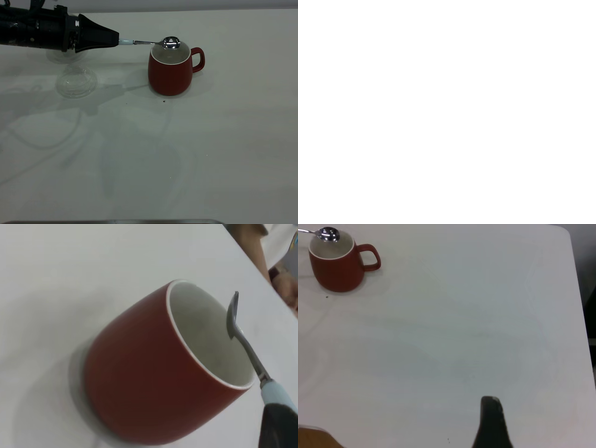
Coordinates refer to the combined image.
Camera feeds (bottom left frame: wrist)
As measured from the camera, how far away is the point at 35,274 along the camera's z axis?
285mm

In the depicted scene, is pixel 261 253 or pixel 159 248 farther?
pixel 261 253

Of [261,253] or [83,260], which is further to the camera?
[261,253]

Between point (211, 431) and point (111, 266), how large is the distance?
0.184 meters

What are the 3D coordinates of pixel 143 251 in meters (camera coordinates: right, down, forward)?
(-0.006, -0.098, 0.425)

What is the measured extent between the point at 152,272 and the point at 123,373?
21.7cm

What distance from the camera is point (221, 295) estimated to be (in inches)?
20.17

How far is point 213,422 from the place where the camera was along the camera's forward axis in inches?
13.11

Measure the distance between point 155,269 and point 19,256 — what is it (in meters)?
0.172

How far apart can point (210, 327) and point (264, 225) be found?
0.805m

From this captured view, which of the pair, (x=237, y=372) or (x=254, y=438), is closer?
(x=237, y=372)

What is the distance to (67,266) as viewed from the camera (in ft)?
1.036

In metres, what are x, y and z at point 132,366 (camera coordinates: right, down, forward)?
(-0.009, 0.018, 0.214)

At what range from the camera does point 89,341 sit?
283 millimetres

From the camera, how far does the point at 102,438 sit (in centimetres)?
23.9

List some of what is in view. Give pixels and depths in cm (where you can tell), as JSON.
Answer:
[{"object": "spoon", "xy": [247, 344]}, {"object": "cup", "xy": [158, 373], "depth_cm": 20.7}, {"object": "person", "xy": [277, 237], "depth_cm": 109.8}]

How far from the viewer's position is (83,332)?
285 millimetres

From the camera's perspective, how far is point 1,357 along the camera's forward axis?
22.4cm
